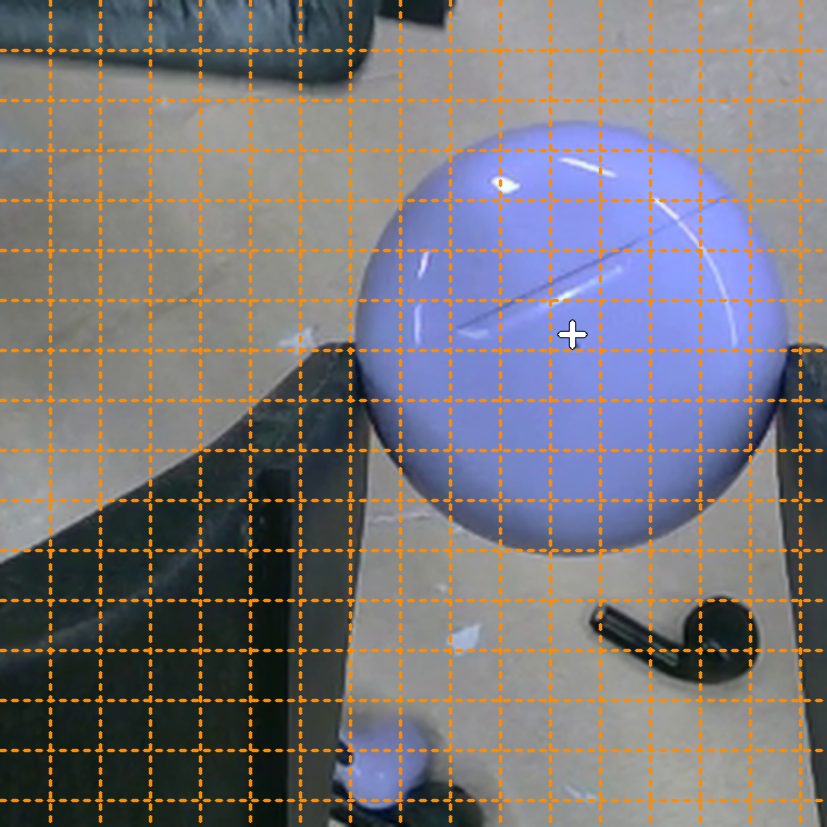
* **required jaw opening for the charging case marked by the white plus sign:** 4.6 cm
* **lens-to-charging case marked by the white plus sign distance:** 13.3 cm
